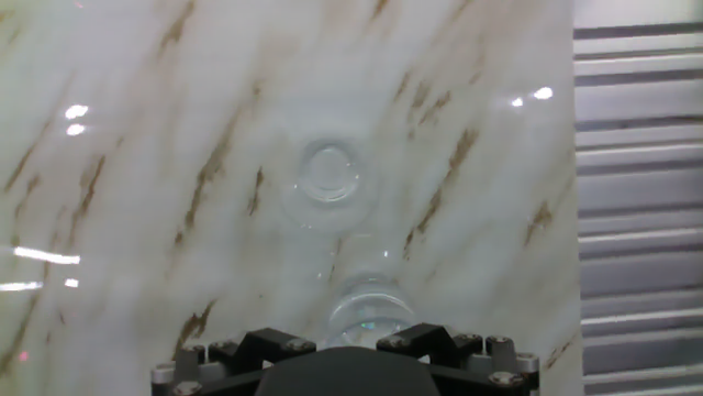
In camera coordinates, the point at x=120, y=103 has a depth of 0.42 m.
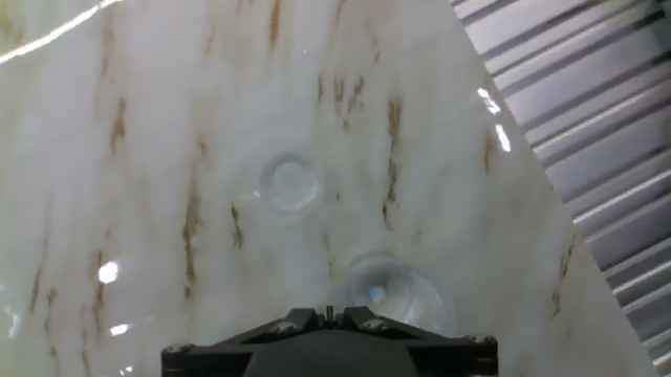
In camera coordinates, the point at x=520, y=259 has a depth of 0.41 m.
